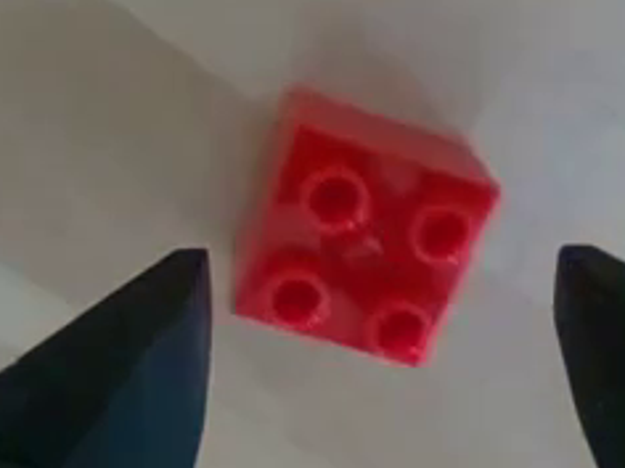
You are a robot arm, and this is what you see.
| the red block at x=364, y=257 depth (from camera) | 12.8 cm |
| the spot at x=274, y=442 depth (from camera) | 16.7 cm |
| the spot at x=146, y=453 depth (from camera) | 7.8 cm |
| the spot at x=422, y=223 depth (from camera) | 12.5 cm |
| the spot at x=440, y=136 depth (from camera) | 14.2 cm |
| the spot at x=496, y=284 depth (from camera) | 15.5 cm |
